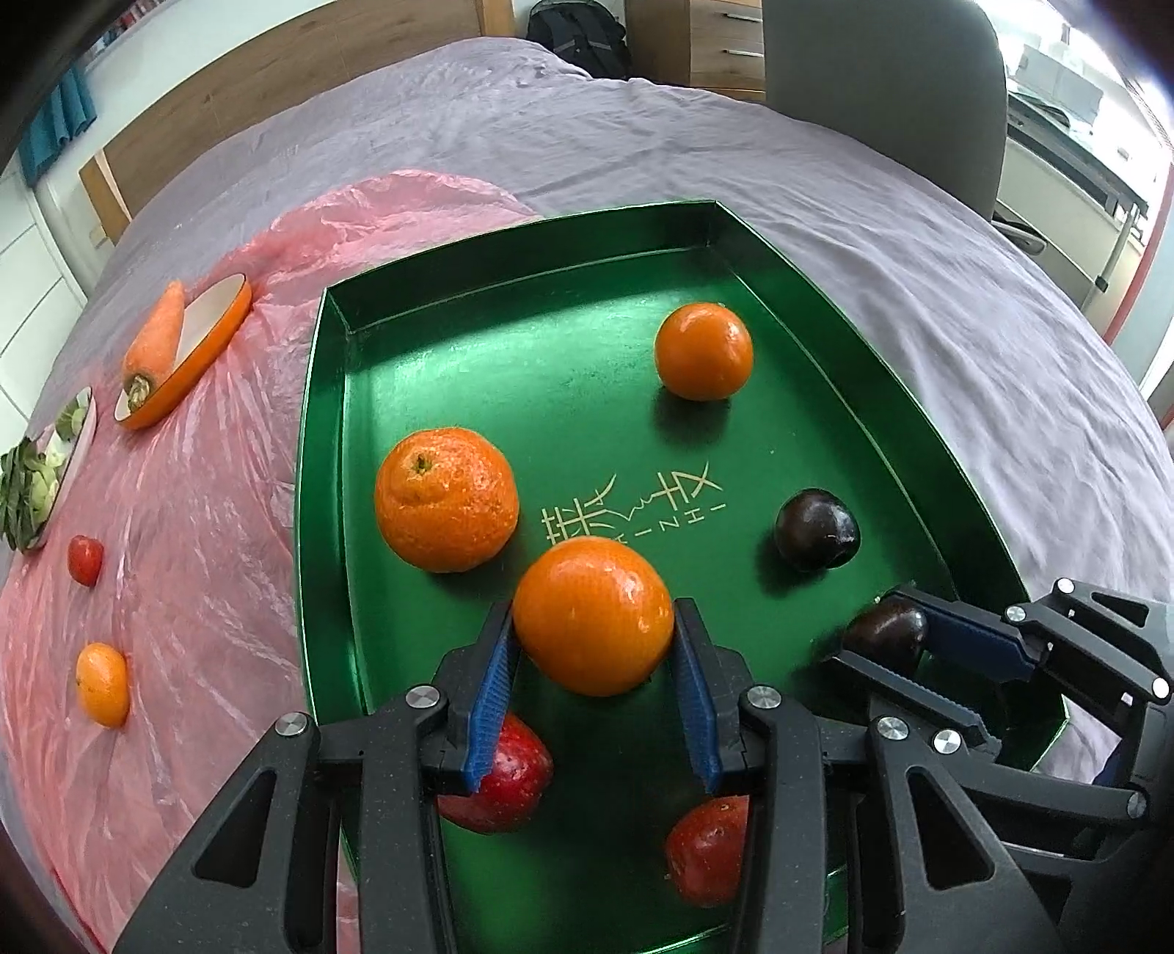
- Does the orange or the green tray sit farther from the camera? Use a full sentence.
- Out of the orange and the green tray, the one further from the camera is the green tray.
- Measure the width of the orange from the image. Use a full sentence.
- The physical width of the orange comes out to 0.040m.
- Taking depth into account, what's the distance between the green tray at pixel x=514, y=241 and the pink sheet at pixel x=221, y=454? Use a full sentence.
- The estimated distance from the pink sheet to the green tray is 0.188m.
